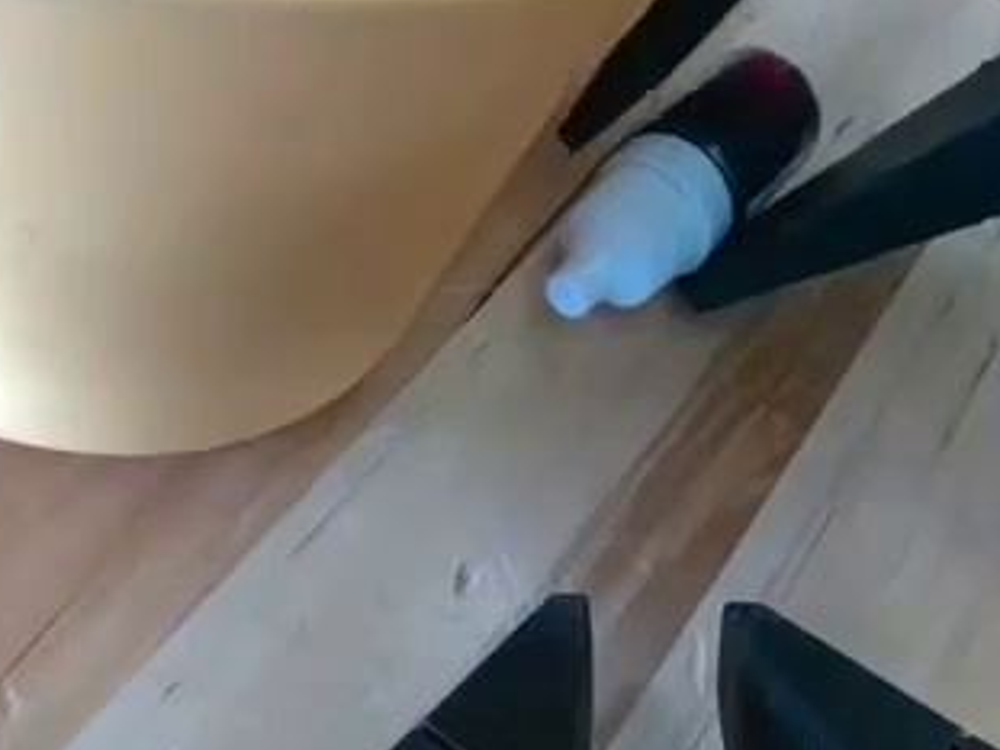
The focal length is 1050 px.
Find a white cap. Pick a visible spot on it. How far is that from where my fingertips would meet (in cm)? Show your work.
Where the fingertips would meet: pixel (672, 654), depth ≈ 11.0 cm
White cap: pixel (651, 217), depth ≈ 13.1 cm
Ahead = object depth − fingertip depth = 13.1 − 11.0 = 2.1 cm
Right of the fingertips ≈ -0.1 cm
Down from the fingertips ≈ -5.1 cm
Total distance = √(ahead² + right² + down²) = √(2.1² + (-0.1)² + (-5.1)²) = 5.5 cm
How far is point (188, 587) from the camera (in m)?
0.107
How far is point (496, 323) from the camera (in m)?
0.131
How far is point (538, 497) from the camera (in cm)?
12.4
